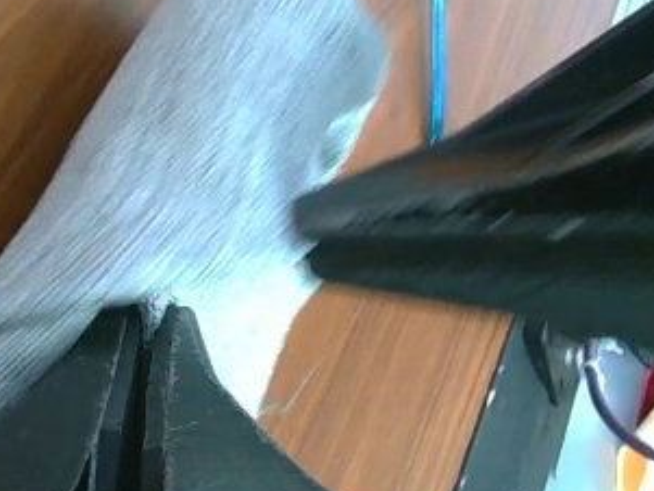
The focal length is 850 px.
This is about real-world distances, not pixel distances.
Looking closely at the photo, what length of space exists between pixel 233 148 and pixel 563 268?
48mm

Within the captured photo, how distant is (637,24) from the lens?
0.130 meters

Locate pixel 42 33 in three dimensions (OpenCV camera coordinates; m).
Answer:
(-0.050, -0.038, 0.143)

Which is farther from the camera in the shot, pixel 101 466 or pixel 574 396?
pixel 574 396

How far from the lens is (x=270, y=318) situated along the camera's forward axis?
0.170 metres

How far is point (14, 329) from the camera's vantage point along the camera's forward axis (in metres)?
0.117

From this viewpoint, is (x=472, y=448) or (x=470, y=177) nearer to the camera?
(x=470, y=177)

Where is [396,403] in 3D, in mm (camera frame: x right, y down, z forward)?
(23, 55, 309)

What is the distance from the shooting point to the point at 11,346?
0.376 feet

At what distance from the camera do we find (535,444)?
18.45 inches

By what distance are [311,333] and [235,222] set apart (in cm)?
12.7

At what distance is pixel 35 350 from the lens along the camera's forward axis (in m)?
0.115

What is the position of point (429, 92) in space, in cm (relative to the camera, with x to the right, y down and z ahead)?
(3.5, -5.4, 30.4)

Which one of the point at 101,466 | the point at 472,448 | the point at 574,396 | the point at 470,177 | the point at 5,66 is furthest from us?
the point at 574,396

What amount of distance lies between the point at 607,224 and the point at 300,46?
5.6 centimetres

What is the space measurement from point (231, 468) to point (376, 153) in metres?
0.201

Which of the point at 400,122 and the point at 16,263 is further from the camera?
the point at 400,122

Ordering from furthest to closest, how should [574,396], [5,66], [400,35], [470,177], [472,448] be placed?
[574,396] > [472,448] > [400,35] > [5,66] > [470,177]

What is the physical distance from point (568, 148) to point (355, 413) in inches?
7.24

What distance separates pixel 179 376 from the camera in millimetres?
105

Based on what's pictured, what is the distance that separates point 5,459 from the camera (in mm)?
78

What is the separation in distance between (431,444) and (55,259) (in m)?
0.250

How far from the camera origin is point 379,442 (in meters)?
0.299
